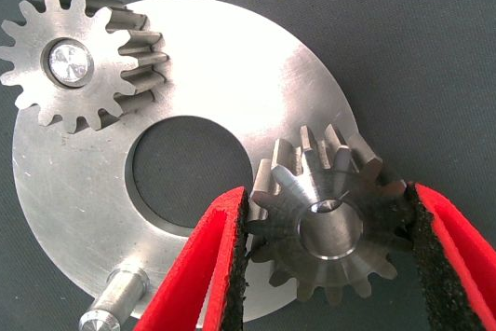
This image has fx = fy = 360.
The bore is roughly 12 mm across.
The distance between the camera and the bore comes out to 103 mm.
